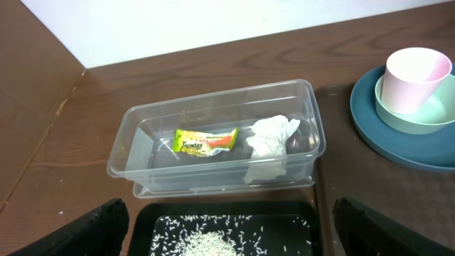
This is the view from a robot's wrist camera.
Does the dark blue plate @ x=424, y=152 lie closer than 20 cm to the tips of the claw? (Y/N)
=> N
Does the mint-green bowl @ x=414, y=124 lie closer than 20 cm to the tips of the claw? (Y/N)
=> N
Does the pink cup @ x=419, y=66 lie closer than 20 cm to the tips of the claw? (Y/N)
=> N
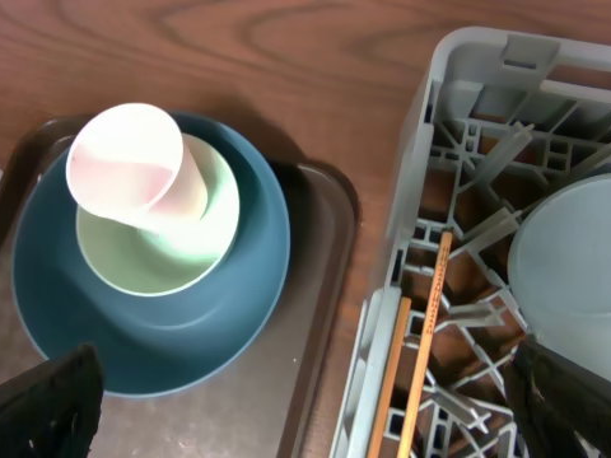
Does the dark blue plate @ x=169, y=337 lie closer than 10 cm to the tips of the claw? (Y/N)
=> N
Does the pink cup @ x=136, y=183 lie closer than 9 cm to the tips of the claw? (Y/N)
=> N
